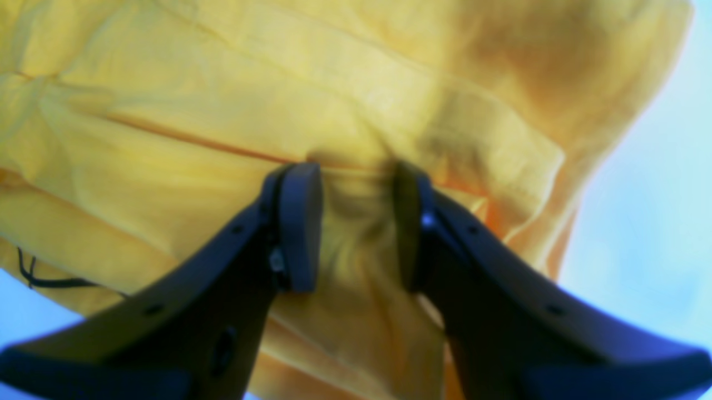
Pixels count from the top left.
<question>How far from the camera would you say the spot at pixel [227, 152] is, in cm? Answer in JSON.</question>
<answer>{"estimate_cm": 11.9}</answer>
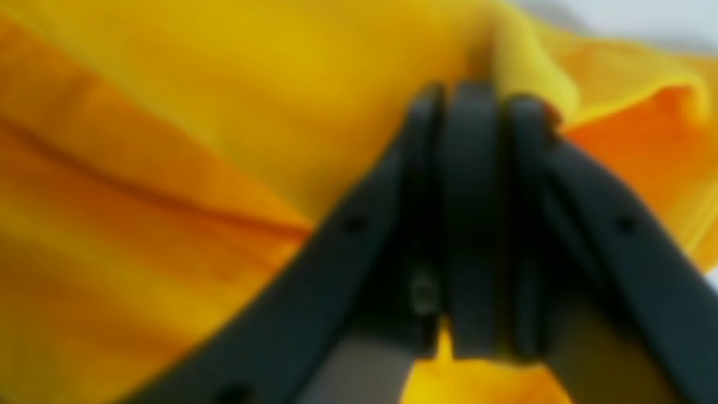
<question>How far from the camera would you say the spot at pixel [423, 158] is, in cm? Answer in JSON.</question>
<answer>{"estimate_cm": 9.7}</answer>
